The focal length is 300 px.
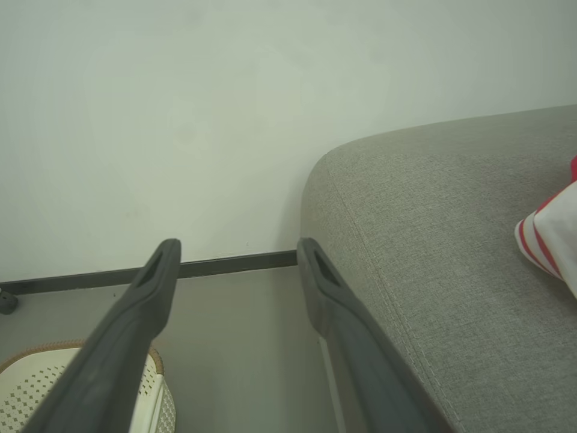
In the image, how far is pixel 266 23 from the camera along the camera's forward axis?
44.3cm

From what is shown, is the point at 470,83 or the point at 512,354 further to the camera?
the point at 470,83

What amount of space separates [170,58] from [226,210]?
29.1 centimetres

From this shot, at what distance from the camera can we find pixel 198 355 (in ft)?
1.80

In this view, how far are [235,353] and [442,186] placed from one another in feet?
1.49

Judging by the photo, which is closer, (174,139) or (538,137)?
(538,137)

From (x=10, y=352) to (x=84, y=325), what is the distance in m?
0.18

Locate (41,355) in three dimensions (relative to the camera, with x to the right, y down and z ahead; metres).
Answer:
(-0.409, 0.230, 0.415)

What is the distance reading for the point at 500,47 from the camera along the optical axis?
1.582 ft

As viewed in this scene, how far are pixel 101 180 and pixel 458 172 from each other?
59.7cm

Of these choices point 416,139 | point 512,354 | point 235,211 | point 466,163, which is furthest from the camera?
point 235,211

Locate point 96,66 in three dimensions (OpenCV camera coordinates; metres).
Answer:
(-0.307, -0.243, 0.449)

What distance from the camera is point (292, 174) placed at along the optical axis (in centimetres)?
58.5

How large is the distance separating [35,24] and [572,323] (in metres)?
0.69

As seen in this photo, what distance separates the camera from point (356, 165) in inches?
15.79

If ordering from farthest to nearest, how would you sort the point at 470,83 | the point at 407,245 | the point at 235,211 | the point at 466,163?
the point at 235,211 → the point at 470,83 → the point at 466,163 → the point at 407,245

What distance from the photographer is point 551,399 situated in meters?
0.16

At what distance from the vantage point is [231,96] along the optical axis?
1.625 ft

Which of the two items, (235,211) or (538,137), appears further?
(235,211)

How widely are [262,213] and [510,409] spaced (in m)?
0.52

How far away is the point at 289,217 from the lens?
0.64m

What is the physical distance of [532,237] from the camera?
204mm

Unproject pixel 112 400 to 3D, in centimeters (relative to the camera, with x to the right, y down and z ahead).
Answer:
(-3.7, 3.9, 5.5)
